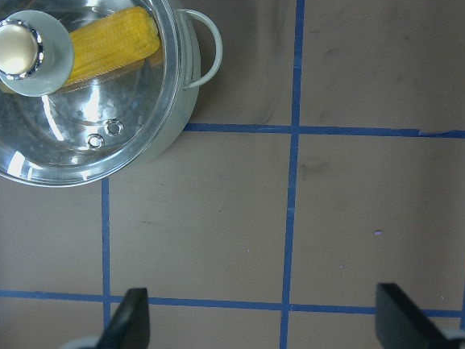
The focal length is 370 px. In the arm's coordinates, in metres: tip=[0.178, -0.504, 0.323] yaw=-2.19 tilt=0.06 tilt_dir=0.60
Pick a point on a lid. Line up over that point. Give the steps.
Lid: at (65, 137)
Spot straight below the gripper: (254, 182)
Gap right in the picture ~ -0.210 m
Gap up in the picture ~ 0.063 m
Picture right, in the arm's axes = (cos(yaw), sin(yaw)) = (cos(-2.19), sin(-2.19)) = (-0.580, -0.814)
Picture up, in the arm's axes = (-sin(yaw), cos(yaw)) = (0.814, -0.580)
Move = gap right * picture right + gap up * picture up = -0.210 * (-0.580, -0.814) + 0.063 * (0.814, -0.580) = (0.173, 0.134) m
Goal = tip + move = (0.178, -0.504) + (0.173, 0.134) = (0.351, -0.370) m
Distance to move = sqrt(0.173**2 + 0.134**2) = 0.219 m
Lined up already (within 0.02 m)? 0.219 >= 0.02, so no
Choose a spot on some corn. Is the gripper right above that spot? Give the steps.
Corn: at (109, 44)
Spot straight below the gripper: (254, 182)
Gap right in the picture ~ -0.145 m
Gap up in the picture ~ 0.155 m
Picture right, in the arm's axes = (cos(yaw), sin(yaw)) = (cos(-2.19), sin(-2.19)) = (-0.580, -0.814)
Picture up, in the arm's axes = (-sin(yaw), cos(yaw)) = (0.814, -0.580)
Move = gap right * picture right + gap up * picture up = -0.145 * (-0.580, -0.814) + 0.155 * (0.814, -0.580) = (0.210, 0.028) m
Goal = tip + move = (0.178, -0.504) + (0.210, 0.028) = (0.388, -0.476) m
Distance to move = sqrt(0.210**2 + 0.028**2) = 0.212 m
Lined up (within 0.02 m)? 0.212 >= 0.02, so no
